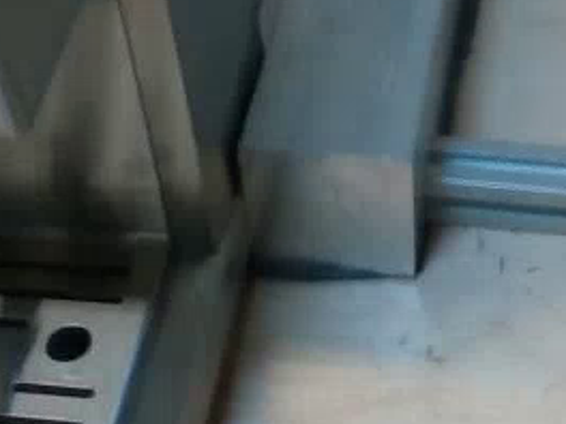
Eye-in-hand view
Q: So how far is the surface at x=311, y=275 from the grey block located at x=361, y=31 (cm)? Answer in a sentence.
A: distance from the surface at x=311, y=275 to the grey block located at x=361, y=31 is roughly 11.6 cm
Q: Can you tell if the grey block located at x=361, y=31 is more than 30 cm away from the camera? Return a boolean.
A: True
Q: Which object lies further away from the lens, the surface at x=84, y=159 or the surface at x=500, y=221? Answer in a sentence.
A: Of the surface at x=84, y=159 and the surface at x=500, y=221, the camera is farther from the surface at x=500, y=221.
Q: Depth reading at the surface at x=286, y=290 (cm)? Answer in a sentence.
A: The surface at x=286, y=290 sits 61.0 cm from the camera.
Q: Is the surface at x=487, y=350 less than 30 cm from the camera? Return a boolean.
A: False
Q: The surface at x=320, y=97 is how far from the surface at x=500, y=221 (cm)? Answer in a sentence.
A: The Euclidean distance from the surface at x=500, y=221 to the surface at x=320, y=97 measures 10.9 cm.
